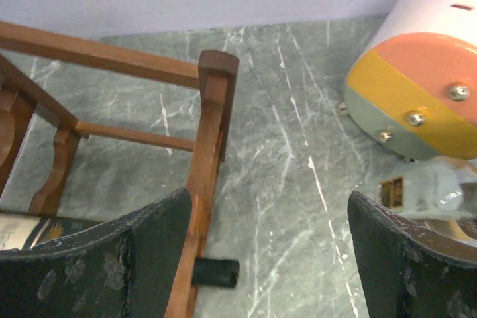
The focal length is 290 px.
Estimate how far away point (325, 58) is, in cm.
56.0
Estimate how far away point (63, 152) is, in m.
0.39
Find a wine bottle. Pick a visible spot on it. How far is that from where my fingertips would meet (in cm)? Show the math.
Where the fingertips would meet: at (268, 194), depth ≈ 14.9 cm
Wine bottle: at (438, 189), depth ≈ 32.1 cm
Forward = object depth - fingertip depth = 32.1 - 14.9 = 17.2 cm
Right of the fingertips ≈ 18.5 cm
Down from the fingertips ≈ 1.5 cm
Distance = √(forward² + right² + down²) = √(17.2² + 18.5² + 1.5²) = 25.3 cm
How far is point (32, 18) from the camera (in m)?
0.42
